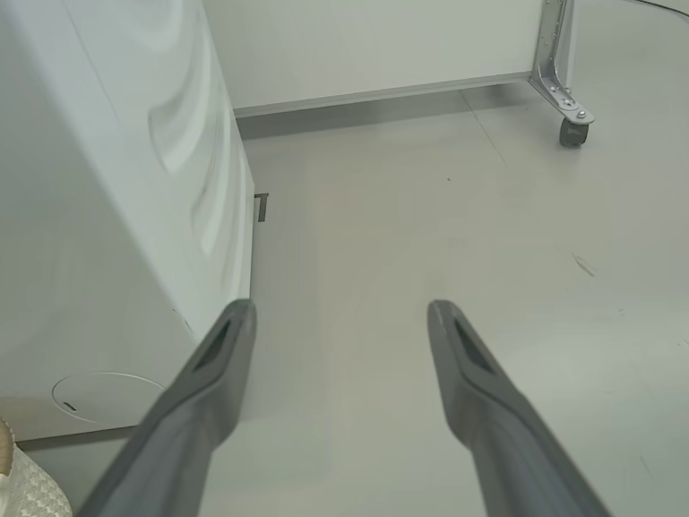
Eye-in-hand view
> distance from camera to the surface at (166,345) (cm)? No need to be exact. Digits only.
34
> Length of the straight line joining the surface at (603,203) and the washing machine at (64,174) (cm)? No need to be exact. Digits only.
68
> Check whether the distance from the camera to the surface at (565,167) is below 100 cm. Write 1 for yes and 0 for no.
1
> Camera-to-washing machine at (64,174) range (cm)? No need to be exact. Digits only.
23
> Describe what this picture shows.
Two grey gripper fingers reach out over a pale, shiny floor, with a large white appliance on the left and a white panel on a wheeled metal stand at the back.
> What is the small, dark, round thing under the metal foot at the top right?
A caster wheel
